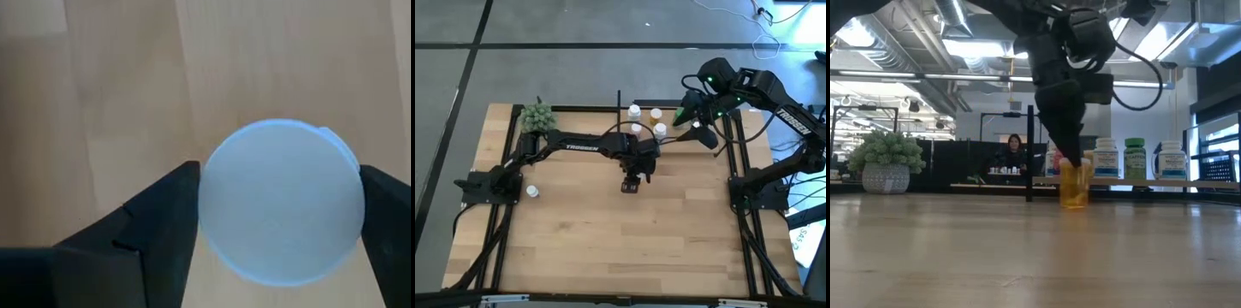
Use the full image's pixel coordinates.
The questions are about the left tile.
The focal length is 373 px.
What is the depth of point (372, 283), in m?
0.170
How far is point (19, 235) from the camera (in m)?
0.166
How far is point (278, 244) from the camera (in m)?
0.096
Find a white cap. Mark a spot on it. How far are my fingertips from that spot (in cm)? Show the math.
Where the fingertips would meet: at (283, 182), depth ≈ 11.0 cm
White cap: at (280, 199), depth ≈ 9.6 cm
Ahead = object depth − fingertip depth = 9.6 − 11.0 = -1.4 cm
Right of the fingertips ≈ -0.2 cm
Down from the fingertips ≈ 0.2 cm
Distance = √(ahead² + right² + down²) = √((-1.4)² + (-0.2)² + 0.2²) = 1.4 cm
